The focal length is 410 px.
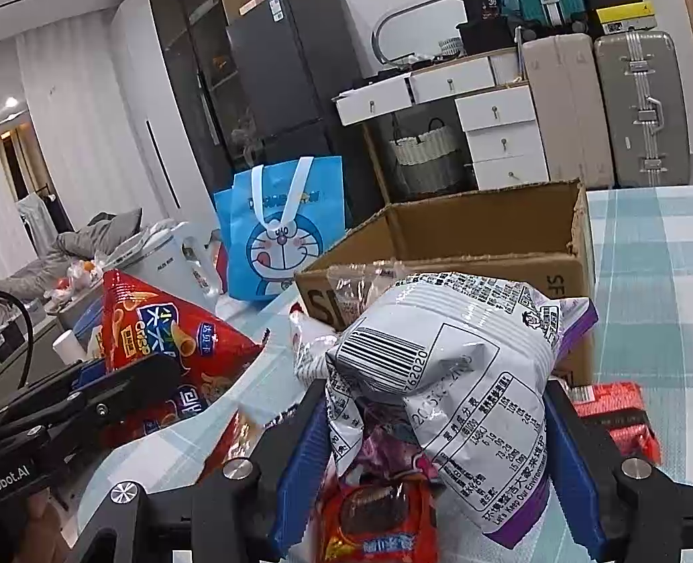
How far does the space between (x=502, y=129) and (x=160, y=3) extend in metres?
3.110

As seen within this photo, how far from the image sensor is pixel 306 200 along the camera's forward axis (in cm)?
79.3

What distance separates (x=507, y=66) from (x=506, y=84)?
9.2 cm

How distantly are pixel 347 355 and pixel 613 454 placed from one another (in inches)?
2.70

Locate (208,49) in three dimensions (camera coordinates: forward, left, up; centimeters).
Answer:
(267.1, 114.1, 173.2)

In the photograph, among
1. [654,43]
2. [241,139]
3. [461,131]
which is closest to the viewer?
[654,43]

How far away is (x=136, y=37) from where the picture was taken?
10.020 feet

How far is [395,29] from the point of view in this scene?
7.318 feet

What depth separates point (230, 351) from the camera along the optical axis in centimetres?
19.4

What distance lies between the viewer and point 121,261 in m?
0.683

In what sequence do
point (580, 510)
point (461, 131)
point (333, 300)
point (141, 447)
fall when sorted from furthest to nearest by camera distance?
point (461, 131)
point (141, 447)
point (333, 300)
point (580, 510)

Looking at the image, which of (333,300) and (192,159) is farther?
(192,159)

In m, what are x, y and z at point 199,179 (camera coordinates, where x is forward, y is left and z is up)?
(3.376, 1.316, 0.871)

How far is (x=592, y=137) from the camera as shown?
1533mm

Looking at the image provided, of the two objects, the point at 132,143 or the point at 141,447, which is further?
the point at 132,143

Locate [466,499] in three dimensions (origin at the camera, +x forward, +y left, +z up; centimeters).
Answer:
(9.3, -2.9, -5.7)

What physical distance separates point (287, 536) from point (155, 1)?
4047 mm

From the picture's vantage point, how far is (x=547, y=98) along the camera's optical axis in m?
1.569

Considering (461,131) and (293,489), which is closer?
(293,489)

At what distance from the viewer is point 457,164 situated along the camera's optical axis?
2.184 metres

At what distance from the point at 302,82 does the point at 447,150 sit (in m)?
0.956

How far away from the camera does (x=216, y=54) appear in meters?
2.650

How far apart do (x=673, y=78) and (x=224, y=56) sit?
2.805 metres
